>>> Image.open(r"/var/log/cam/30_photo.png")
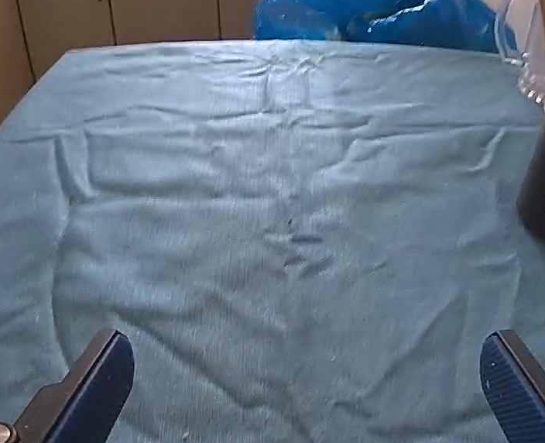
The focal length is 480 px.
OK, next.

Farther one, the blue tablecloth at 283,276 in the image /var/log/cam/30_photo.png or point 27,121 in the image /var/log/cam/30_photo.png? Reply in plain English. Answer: Point 27,121 in the image /var/log/cam/30_photo.png is further away.
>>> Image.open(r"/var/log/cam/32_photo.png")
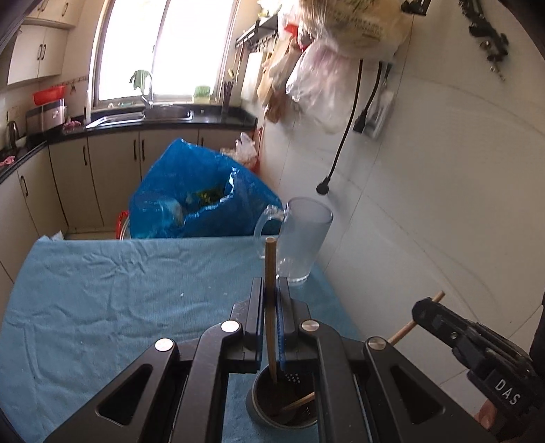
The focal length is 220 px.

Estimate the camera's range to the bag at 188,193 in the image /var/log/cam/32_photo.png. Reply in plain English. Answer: It's 65.9 cm away.
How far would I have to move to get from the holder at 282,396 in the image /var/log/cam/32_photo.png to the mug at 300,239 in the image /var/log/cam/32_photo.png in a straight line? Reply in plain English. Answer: Approximately 23.5 cm.
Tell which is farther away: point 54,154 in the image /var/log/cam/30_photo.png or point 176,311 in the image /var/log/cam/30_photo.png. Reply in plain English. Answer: It's point 54,154 in the image /var/log/cam/30_photo.png.
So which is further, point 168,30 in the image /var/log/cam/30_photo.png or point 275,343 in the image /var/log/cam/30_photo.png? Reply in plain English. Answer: Point 168,30 in the image /var/log/cam/30_photo.png.
